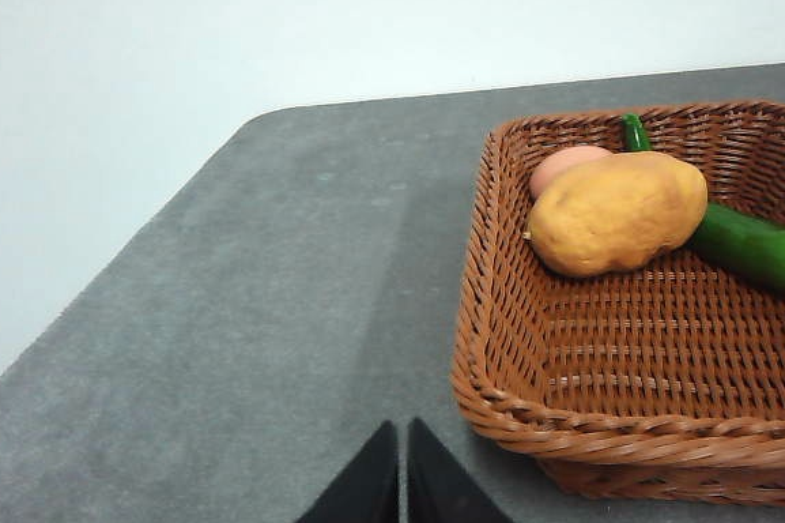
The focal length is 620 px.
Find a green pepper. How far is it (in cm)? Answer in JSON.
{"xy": [754, 247], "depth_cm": 30.7}
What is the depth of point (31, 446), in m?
0.301
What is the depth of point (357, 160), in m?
0.577
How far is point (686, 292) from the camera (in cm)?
32.3
